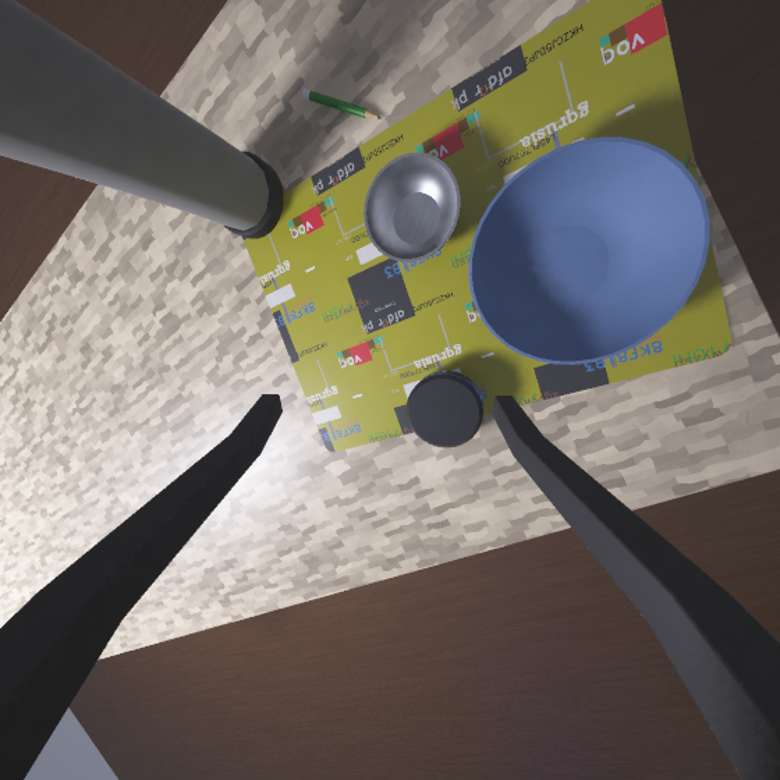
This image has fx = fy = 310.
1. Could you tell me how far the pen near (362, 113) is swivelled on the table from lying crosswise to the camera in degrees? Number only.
22
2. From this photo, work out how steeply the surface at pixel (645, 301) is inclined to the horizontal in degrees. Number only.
50
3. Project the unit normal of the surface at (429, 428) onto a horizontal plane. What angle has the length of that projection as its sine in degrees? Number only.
0
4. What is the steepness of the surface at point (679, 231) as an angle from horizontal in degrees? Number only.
56
